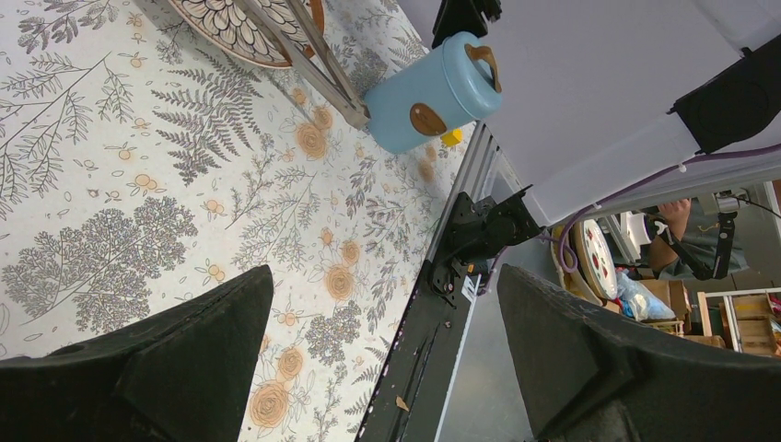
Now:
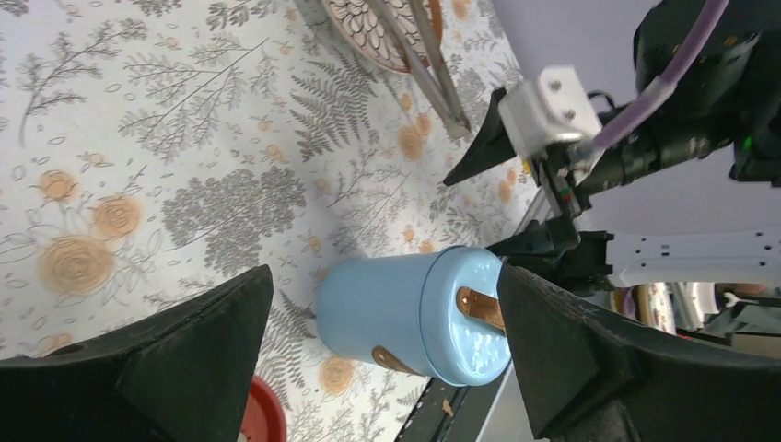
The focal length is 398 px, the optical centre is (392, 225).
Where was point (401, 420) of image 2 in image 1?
[353, 430]
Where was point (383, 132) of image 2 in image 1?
[277, 134]
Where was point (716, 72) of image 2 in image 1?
moved
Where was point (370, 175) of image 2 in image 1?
[270, 184]
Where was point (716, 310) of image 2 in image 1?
[648, 240]
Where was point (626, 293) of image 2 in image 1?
[562, 240]
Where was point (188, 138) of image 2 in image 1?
[22, 188]
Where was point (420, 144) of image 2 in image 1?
[323, 139]
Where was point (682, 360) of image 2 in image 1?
on the gripper
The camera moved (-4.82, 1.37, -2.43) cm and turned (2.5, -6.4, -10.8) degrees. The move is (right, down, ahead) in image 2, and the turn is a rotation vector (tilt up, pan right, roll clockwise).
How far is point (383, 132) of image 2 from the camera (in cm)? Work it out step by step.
Match in image 1: (277, 134)
Lens distortion: small
Corrected for the turn = (277, 134) rotated by (-2.5, 6.4, 10.8) degrees = (341, 139)
Disparity in x = 341 - 383 = -42 px
Pixels from centre = 341 - 392 = -51 px
Depth = (focal length * move right - pixels from centre * move ahead) / disparity = (398 * (-4.82) - (-51) * (-2.43)) / (-42) = (-1918.36 - 123.93) / (-42) = -2042.29 / (-42) = 48.6 cm
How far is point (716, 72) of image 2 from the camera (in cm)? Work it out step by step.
Match in image 1: it moved, so can't triangulate
Depth by eye ~ 22.1 cm
